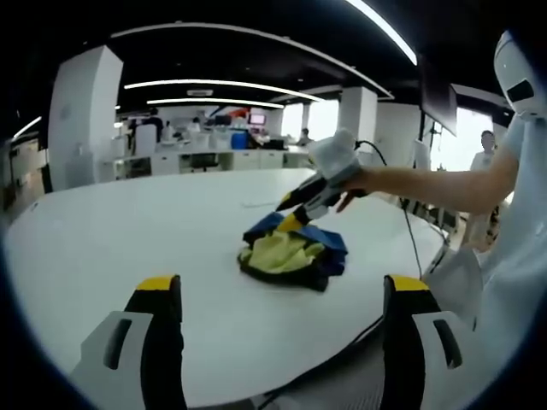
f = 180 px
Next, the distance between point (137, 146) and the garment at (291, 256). approx 253 centimetres
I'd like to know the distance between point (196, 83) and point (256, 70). Best guess: 220 centimetres.
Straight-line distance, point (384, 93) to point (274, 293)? I get 536 centimetres.
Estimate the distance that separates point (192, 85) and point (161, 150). About 412 centimetres, straight-line.
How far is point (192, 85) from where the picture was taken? It's about 459 centimetres away.
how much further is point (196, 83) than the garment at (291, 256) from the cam I'd say 400 centimetres.
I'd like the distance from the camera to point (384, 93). Estimated at 368 centimetres.
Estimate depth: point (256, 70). Maybe 367 centimetres.
